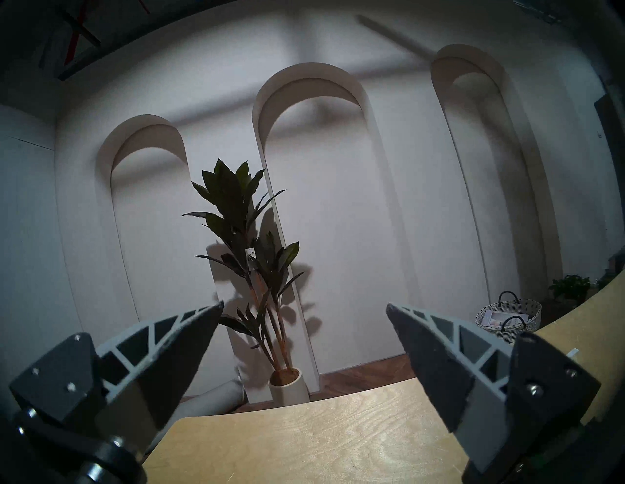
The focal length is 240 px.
the surface at (x=417, y=278) observed depth - 5 ft
the surface at (x=251, y=105) observed depth - 5 ft
the surface at (x=470, y=86) observed depth - 6 ft
the surface at (x=118, y=266) observed depth - 5 ft
the surface at (x=78, y=262) observed depth - 5 ft
